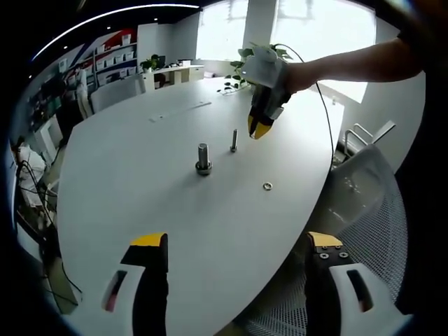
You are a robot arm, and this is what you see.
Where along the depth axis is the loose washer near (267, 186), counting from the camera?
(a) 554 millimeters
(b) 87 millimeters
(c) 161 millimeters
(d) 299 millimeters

d

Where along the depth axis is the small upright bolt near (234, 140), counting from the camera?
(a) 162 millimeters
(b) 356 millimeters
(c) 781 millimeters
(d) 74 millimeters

b

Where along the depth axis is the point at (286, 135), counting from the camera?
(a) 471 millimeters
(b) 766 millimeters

a

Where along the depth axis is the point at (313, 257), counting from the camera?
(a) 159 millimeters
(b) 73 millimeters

b

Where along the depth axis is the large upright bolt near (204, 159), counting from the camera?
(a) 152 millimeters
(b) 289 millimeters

b

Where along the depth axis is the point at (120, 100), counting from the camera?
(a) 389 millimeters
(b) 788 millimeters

b

